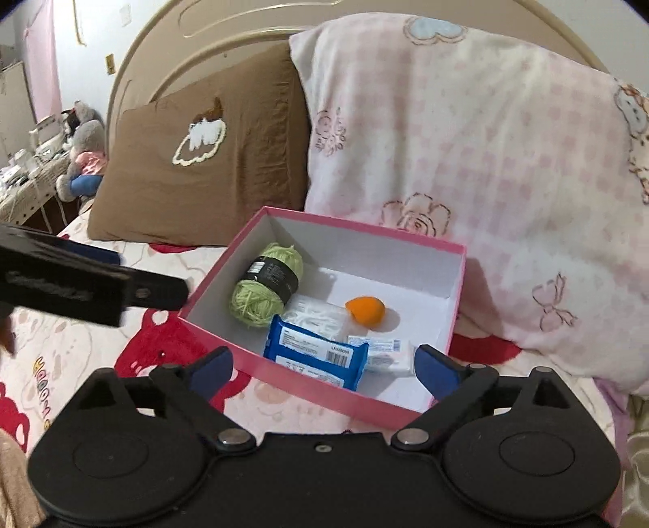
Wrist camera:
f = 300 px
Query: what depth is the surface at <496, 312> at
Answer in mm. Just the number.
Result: 342
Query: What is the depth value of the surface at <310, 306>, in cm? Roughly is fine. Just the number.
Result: 40
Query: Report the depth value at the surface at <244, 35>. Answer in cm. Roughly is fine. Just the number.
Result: 41
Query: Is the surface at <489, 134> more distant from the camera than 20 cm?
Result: Yes
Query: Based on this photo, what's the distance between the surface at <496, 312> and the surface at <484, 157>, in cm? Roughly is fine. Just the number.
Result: 19
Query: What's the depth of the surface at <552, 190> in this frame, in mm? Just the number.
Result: 253
